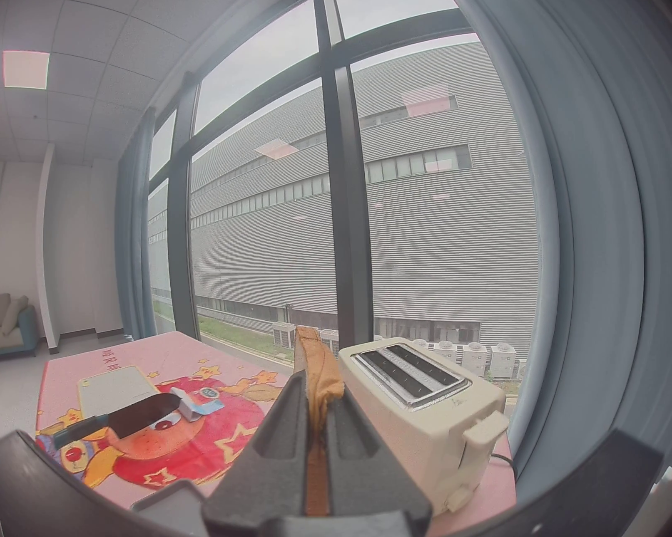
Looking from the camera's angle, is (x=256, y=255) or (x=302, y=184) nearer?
(x=302, y=184)

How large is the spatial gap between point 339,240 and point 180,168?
62.91 inches

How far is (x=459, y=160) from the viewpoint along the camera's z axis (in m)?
0.587

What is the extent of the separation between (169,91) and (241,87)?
1221 millimetres

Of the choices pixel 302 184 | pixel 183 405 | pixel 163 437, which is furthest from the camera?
pixel 302 184

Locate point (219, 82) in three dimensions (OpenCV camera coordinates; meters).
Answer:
(-0.898, -1.487, 1.225)

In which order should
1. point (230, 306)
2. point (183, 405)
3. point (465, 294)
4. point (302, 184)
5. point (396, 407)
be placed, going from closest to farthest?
1. point (396, 407)
2. point (183, 405)
3. point (465, 294)
4. point (302, 184)
5. point (230, 306)

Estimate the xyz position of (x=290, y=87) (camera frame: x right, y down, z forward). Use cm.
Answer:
(-21.6, -93.7, 89.5)

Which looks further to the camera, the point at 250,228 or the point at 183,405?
the point at 250,228

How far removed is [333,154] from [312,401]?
76.3 cm

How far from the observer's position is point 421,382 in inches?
9.02

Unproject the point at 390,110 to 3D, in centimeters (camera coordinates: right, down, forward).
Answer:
(21.0, -57.7, 68.0)

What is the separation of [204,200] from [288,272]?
36.87 inches

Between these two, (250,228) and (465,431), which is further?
(250,228)

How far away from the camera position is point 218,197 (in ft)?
4.094

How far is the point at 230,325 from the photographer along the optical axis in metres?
1.284

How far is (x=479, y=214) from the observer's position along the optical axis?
0.576 meters

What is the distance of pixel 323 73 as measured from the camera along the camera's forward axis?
2.210 feet

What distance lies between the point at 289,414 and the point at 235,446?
359 millimetres

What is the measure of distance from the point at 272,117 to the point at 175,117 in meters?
1.166

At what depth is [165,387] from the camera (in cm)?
40.5

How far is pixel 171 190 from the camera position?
1.345 metres

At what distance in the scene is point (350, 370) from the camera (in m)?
0.272
